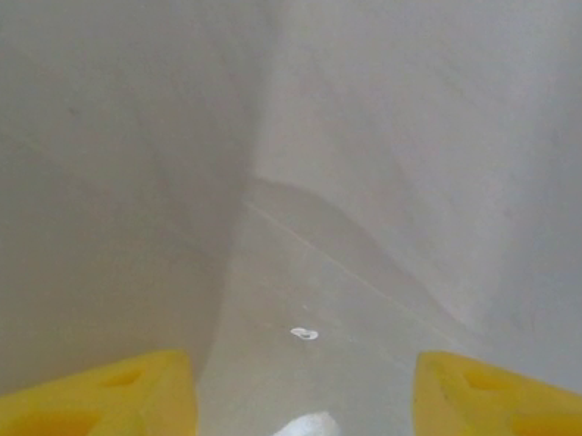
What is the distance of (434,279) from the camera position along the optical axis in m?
0.119

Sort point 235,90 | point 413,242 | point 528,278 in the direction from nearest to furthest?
point 235,90 → point 413,242 → point 528,278

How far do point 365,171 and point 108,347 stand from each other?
54 millimetres

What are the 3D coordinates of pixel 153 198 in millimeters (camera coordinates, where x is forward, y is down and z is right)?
(87, -3, -21)

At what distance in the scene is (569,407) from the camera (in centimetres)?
7.1

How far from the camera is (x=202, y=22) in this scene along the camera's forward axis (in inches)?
3.48

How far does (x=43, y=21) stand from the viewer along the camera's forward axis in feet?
0.252

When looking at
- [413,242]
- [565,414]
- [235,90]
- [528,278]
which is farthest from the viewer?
[528,278]

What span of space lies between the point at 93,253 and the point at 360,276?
0.161 ft

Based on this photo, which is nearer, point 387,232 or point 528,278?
point 387,232

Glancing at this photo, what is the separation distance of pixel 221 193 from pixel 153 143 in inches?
0.53

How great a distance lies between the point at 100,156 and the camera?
0.082 m

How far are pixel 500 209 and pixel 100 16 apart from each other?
9.2 centimetres

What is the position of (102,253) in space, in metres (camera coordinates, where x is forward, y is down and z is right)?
(0.084, 0.005, -0.027)

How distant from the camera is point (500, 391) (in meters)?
0.076

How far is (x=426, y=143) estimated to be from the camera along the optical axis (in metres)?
0.115

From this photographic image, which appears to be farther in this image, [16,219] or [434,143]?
[434,143]

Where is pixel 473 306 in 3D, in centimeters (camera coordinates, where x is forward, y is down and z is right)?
(12.6, 1.9, 4.0)

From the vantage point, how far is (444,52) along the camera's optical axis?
0.115m

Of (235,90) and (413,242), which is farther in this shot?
(413,242)

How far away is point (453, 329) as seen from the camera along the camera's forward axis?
0.123 meters

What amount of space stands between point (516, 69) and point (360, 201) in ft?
0.171

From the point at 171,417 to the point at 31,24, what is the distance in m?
0.058
